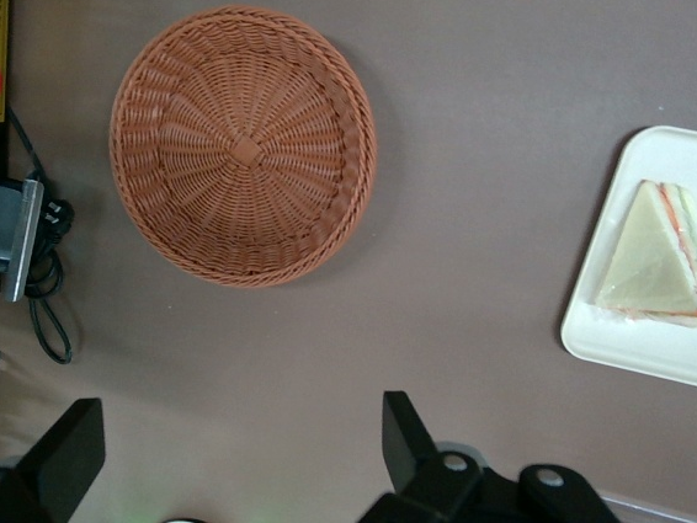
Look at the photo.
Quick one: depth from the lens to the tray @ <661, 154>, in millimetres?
492
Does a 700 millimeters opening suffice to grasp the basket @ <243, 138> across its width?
Yes
